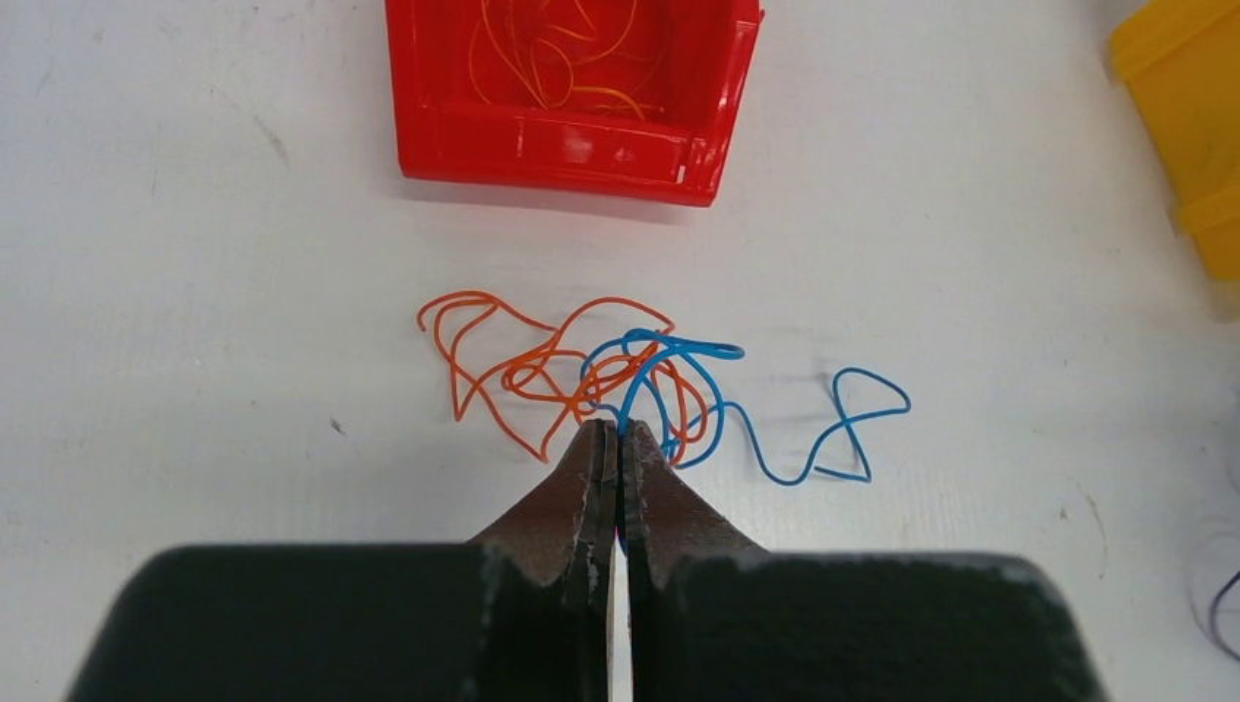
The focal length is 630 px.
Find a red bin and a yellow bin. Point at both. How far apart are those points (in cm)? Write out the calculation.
Red bin: pixel (562, 94), depth: about 27.0 cm
Yellow bin: pixel (1177, 40), depth: about 30.9 cm
Difference across the image: about 30.9 cm
Depth difference = 30.9 - 27.0 = 3.9 cm
Total distance = sqrt(difference across the image^2 + depth difference^2) = sqrt(30.9^2 + 3.9^2) = 31.1 cm
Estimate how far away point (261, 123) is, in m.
0.261
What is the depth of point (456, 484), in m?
0.240
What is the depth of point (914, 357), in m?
0.283
